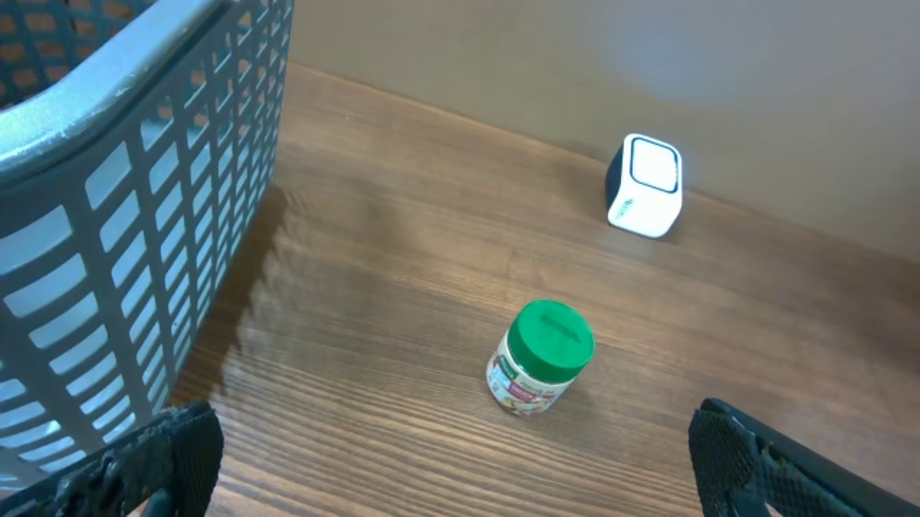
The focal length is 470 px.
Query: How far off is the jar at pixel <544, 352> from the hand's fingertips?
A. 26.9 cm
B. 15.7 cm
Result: A.
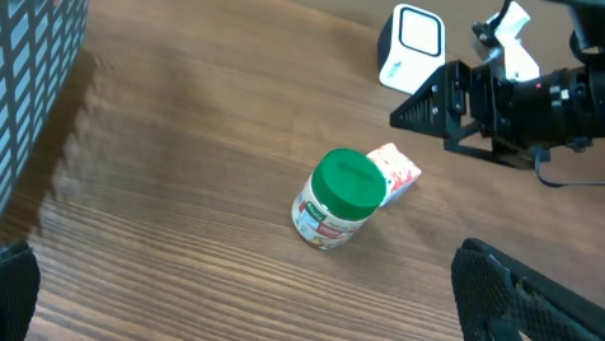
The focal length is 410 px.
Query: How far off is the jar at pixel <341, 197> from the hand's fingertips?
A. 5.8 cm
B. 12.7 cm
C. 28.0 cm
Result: C.
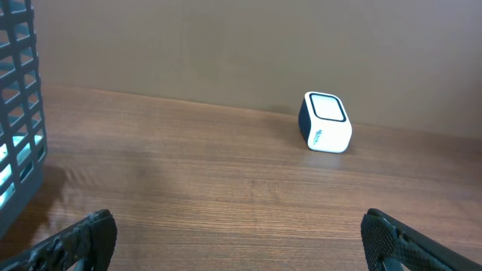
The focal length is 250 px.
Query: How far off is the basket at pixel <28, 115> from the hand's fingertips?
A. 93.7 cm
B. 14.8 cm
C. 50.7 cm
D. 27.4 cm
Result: D.
